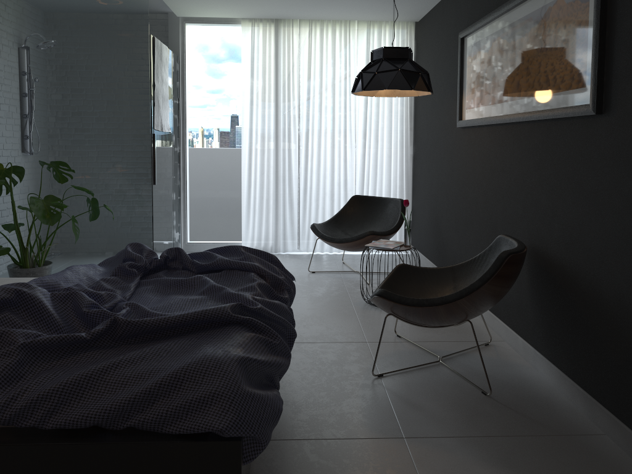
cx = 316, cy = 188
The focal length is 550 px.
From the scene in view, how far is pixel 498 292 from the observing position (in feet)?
8.76

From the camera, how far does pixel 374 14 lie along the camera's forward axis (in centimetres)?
541

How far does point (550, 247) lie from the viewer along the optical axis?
2.78 m

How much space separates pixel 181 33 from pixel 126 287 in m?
3.90

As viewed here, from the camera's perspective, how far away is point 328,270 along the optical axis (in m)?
5.19

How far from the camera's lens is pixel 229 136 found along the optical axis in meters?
5.92

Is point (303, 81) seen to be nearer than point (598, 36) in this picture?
No

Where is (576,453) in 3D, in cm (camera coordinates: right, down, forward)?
(102, 104, 214)

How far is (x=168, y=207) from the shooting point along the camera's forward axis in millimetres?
5302

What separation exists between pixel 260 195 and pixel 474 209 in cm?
259

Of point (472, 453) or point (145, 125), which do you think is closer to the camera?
point (472, 453)

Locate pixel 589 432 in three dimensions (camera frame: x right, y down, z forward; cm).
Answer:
(115, 103, 229)

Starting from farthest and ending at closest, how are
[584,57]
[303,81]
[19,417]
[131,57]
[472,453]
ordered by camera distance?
[303,81] → [131,57] → [584,57] → [472,453] → [19,417]

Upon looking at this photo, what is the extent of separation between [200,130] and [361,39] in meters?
1.97

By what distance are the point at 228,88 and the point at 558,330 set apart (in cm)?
423

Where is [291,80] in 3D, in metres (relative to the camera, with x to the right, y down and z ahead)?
(-0.26, -1.15, 5.80)

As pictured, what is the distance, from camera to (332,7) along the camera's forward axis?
513cm

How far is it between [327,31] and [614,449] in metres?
4.59

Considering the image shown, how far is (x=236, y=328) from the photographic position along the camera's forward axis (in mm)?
1977

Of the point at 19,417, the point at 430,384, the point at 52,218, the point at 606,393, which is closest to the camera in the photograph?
the point at 19,417

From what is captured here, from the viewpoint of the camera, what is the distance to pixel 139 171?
4.66m

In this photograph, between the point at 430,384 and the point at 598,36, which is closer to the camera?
the point at 598,36

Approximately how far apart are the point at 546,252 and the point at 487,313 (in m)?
0.95
